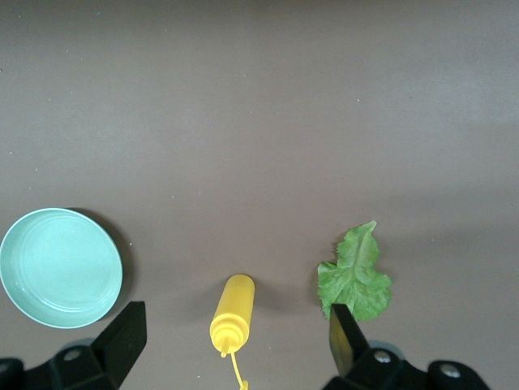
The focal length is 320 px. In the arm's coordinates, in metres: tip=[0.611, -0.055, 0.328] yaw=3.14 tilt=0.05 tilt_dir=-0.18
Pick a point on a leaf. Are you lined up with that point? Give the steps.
Leaf: pixel (350, 282)
Spot straight below the gripper: (262, 211)
Error right in the image: about 0.136 m
Error up in the image: about -0.110 m
Image right, in the arm's axes = (cos(yaw), sin(yaw)) = (cos(3.14), sin(3.14)) = (-1.000, 0.002)
Image up, in the arm's axes = (-sin(yaw), cos(yaw)) = (-0.002, -1.000)
Move = error right * image right + error up * image up = 0.136 * (-1.000, 0.002) + (-0.110) * (-0.002, -1.000) = (-0.136, 0.110) m
New position = tip + move = (0.611, -0.055) + (-0.136, 0.110) = (0.475, 0.055) m
Distance to move = sqrt((-0.136)^2 + 0.110^2) = 0.175 m
Lined up (within 0.02 m)? 0.175 >= 0.02, so no
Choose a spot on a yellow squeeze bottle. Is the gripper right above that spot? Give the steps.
Yellow squeeze bottle: pixel (229, 328)
Spot straight below the gripper: (262, 211)
Error right in the image: about -0.034 m
Error up in the image: about -0.114 m
Image right, in the arm's axes = (cos(yaw), sin(yaw)) = (cos(3.14), sin(3.14)) = (-1.000, 0.002)
Image up, in the arm's axes = (-sin(yaw), cos(yaw)) = (-0.002, -1.000)
Move = error right * image right + error up * image up = -0.034 * (-1.000, 0.002) + (-0.114) * (-0.002, -1.000) = (0.034, 0.114) m
New position = tip + move = (0.611, -0.055) + (0.034, 0.114) = (0.645, 0.059) m
Distance to move = sqrt(0.034^2 + 0.114^2) = 0.119 m
Lined up (within 0.02 m)? 0.119 >= 0.02, so no
